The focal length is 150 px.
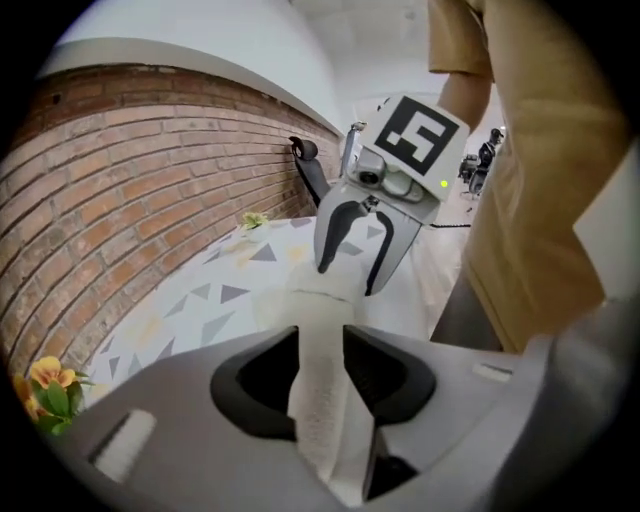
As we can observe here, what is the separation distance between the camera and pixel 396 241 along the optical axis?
0.454ft

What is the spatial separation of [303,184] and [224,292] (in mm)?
1109

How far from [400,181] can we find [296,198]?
1029 millimetres

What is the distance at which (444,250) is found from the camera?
132.9cm

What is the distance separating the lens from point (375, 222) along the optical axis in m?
0.38

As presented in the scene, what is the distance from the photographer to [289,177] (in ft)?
3.13

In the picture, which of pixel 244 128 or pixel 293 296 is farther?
pixel 244 128

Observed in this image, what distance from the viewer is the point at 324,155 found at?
5.204 ft

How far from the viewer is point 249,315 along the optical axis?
18.9 cm

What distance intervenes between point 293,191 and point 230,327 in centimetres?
100.5

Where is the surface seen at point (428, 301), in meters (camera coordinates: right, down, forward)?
(0.755, 0.340, 0.911)

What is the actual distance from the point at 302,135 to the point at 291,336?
1471 millimetres

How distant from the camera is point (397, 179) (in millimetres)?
120

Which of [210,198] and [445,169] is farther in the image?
[210,198]

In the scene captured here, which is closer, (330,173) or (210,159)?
(210,159)

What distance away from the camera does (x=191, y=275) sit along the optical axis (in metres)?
0.31

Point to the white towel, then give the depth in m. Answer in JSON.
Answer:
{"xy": [318, 297], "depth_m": 0.197}

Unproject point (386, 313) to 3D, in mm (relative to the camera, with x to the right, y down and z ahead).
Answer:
(74, 69, 158)
